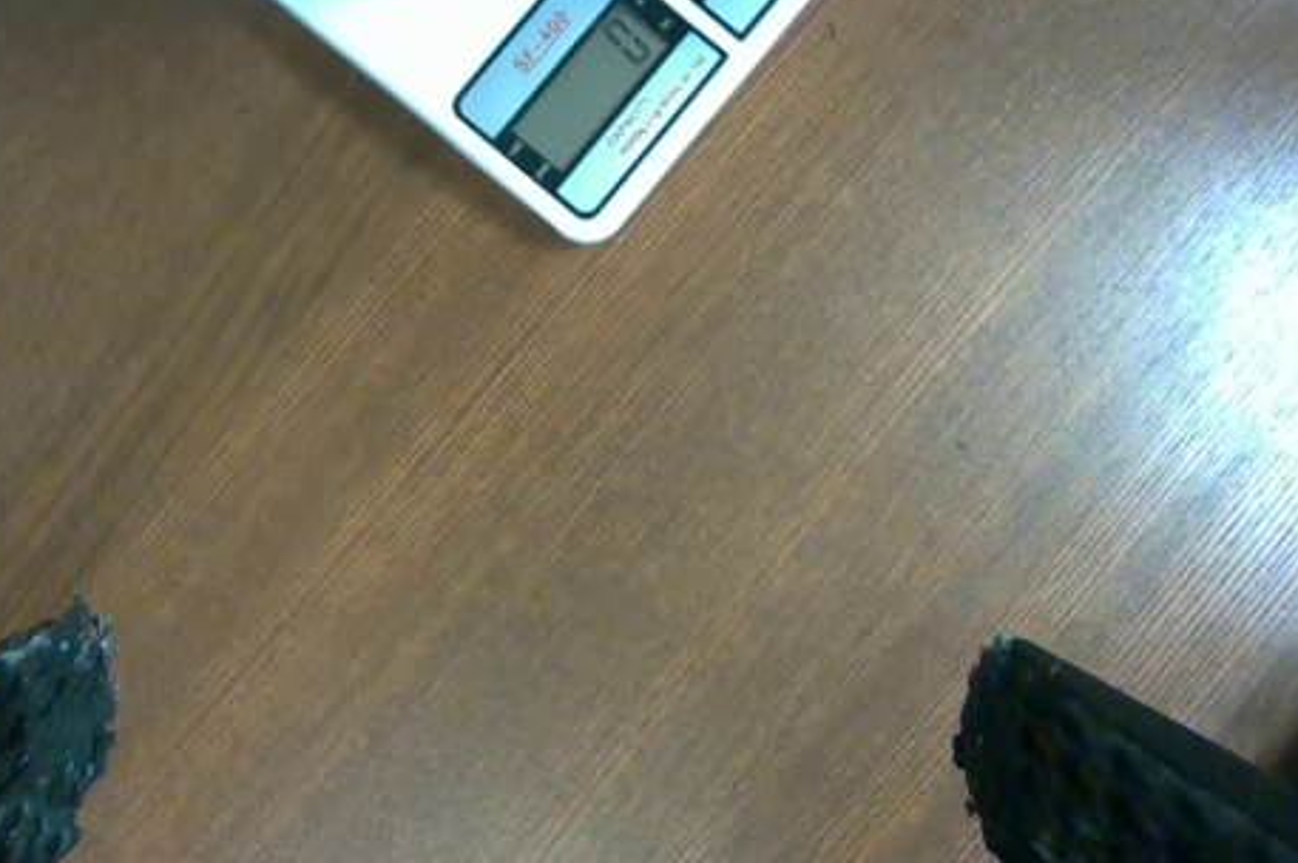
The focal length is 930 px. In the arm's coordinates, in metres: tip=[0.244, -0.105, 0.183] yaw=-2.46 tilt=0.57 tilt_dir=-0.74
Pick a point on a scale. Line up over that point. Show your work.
Scale: pixel (595, 61)
Spot straight below the gripper: (608, 527)
Offset right in the image ≈ -0.004 m
Offset up in the image ≈ 0.142 m
Image right, in the arm's axes = (cos(yaw), sin(yaw)) = (cos(-2.46), sin(-2.46)) = (-0.777, -0.630)
Image up, in the arm's axes = (-sin(yaw), cos(yaw)) = (0.630, -0.777)
Move = offset right × image right + offset up × image up = -0.004 × (-0.777, -0.630) + 0.142 × (0.630, -0.777) = (0.093, -0.108) m
Target = tip + move = (0.244, -0.105) + (0.093, -0.108) = (0.337, -0.213) m
Length of the move = √(0.093² + (-0.108)²) = 0.143 m
Lined up already (within 0.02 m)? 0.143 ≥ 0.02, so no
